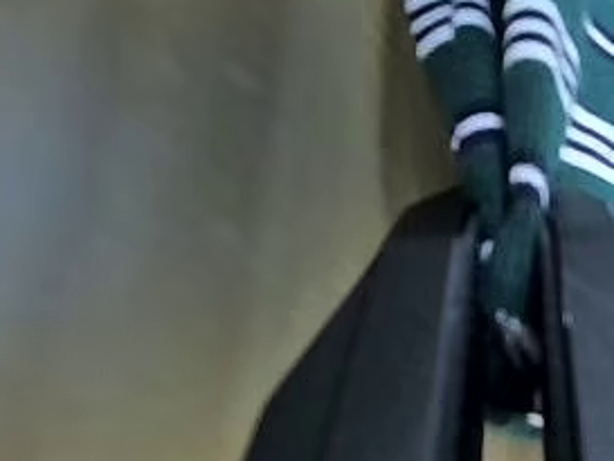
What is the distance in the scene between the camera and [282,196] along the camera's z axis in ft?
0.41

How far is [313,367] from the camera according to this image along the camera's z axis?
0.07 metres

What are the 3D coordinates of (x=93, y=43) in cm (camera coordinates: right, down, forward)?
(-3.5, -3.2, 12.2)

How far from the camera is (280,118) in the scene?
12.6 cm

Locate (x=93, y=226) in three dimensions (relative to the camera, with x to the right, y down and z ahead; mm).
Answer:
(-33, -1, 118)

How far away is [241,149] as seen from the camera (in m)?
0.12

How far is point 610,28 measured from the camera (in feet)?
0.47

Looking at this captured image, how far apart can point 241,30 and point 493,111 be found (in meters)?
0.06

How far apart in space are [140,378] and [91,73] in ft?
0.16

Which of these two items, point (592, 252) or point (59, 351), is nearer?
point (592, 252)

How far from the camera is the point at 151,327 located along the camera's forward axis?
118 millimetres

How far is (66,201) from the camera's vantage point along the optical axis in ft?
0.39

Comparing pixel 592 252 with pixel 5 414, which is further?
pixel 5 414

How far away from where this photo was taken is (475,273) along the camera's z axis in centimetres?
7.5

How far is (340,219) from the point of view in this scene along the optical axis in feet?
0.41

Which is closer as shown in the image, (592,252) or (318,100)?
(592,252)

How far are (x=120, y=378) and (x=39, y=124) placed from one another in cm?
4.2

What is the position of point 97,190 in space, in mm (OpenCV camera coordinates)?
(-33, -7, 119)

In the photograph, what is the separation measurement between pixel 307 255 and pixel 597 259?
6.3 centimetres

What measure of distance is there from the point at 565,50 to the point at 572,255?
0.129 feet

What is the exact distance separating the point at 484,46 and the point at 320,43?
3.7cm
